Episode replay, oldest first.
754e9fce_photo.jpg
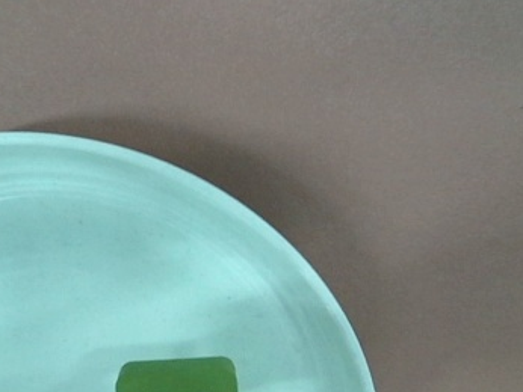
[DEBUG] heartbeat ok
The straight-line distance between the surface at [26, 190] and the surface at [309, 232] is 9 centimetres.
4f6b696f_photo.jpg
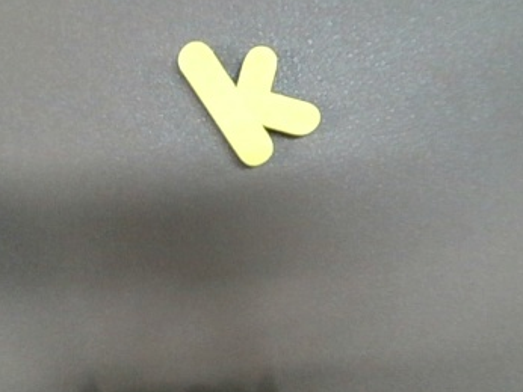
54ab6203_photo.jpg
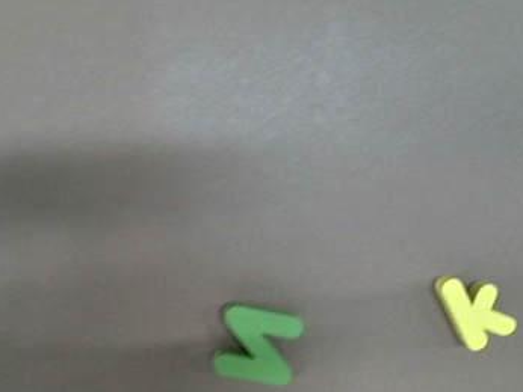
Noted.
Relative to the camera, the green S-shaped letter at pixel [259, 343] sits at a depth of 23 centimetres.
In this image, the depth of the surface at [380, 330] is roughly 25 centimetres.
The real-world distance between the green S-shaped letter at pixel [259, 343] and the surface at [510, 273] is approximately 11 centimetres.
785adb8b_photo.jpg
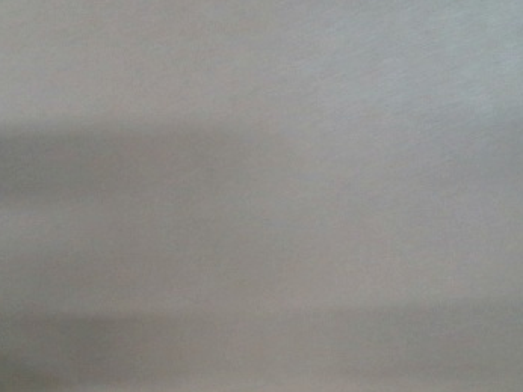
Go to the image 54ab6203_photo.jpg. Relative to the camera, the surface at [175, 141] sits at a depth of 23 centimetres.
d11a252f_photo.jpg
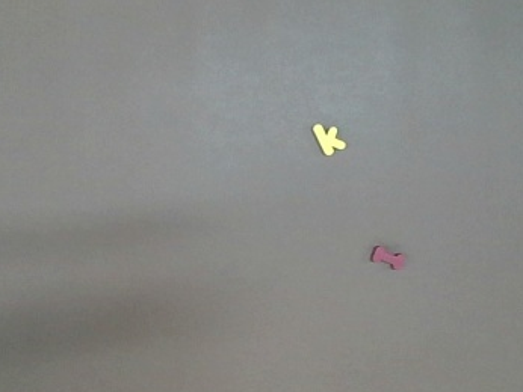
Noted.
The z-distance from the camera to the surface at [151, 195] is 59 centimetres.
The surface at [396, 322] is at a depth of 62 centimetres.
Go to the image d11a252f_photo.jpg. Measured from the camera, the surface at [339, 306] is 61 centimetres away.
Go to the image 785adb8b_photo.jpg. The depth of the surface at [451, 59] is 24 centimetres.
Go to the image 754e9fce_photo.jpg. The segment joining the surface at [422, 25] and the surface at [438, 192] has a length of 5 centimetres.
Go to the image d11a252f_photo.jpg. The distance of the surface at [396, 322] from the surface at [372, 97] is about 24 centimetres.
